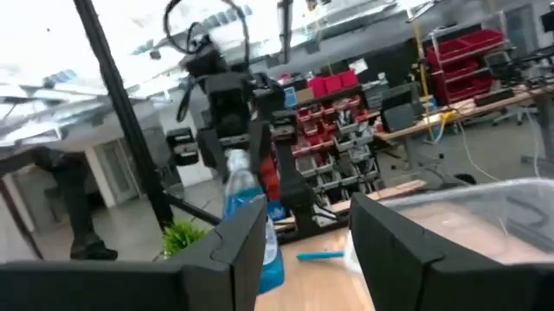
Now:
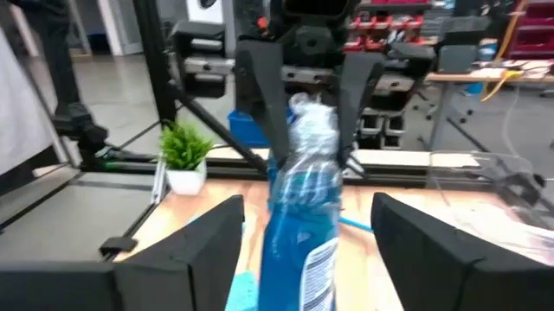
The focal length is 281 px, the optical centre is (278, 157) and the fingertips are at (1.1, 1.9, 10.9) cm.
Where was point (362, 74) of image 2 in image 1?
[258, 130]
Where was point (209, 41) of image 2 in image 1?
[184, 136]
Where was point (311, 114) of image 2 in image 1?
[233, 154]
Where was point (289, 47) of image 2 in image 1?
[222, 129]
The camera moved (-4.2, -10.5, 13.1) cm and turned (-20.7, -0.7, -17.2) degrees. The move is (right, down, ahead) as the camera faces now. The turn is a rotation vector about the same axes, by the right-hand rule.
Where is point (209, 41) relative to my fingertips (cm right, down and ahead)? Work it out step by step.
Same point in image 1: (184, 136)
Lens distortion: small
Without the rotation = (184, 136) rotated by (20.7, 0.7, 17.2) degrees = (205, -3)
Shift in y = -3 - 41 = -44 px
Pixels from centre = -3 - 157 = -160 px
Depth = (focal length * move down - pixels from centre * move ahead) / shift = (281 * (-10.5) - (-160) * 13.1) / (-44) = (-2950.5 - (-2096)) / (-44) = -854.5 / (-44) = 19.4 cm
Right of the camera = (x - centre x) * depth / focal length = (209 - 278) * 19.4 / 281 = -4.8 cm
Down from the camera = (y - centre y) * depth / focal length = (41 - 157) * 19.4 / 281 = -8.0 cm
From the fingertips = (right, down, depth) - fingertips = (-4.8, -8.0, 19.4) - (1.1, 1.9, 10.9) = (-5.9, -9.9, 8.5) cm
Is that point where the fingertips would close? no
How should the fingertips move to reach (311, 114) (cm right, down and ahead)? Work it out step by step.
Same point in image 1: (233, 154)
Lens distortion: small
Without the rotation = (233, 154) rotated by (20.7, 0.7, 17.2) degrees = (252, 35)
Shift in y = 35 - 114 = -79 px
Pixels from centre = 35 - 157 = -122 px
Depth = (focal length * move down - pixels from centre * move ahead) / shift = (281 * (-10.5) - (-122) * 13.1) / (-79) = (-2950.5 - (-1598.2)) / (-79) = -1352.3 / (-79) = 17.1 cm
Right of the camera = (x - centre x) * depth / focal length = (311 - 278) * 17.1 / 281 = 2.0 cm
Down from the camera = (y - centre y) * depth / focal length = (114 - 157) * 17.1 / 281 = -2.6 cm
From the fingertips = (right, down, depth) - fingertips = (2.0, -2.6, 17.1) - (1.1, 1.9, 10.9) = (0.9, -4.5, 6.2) cm
Is that point where the fingertips would close? no
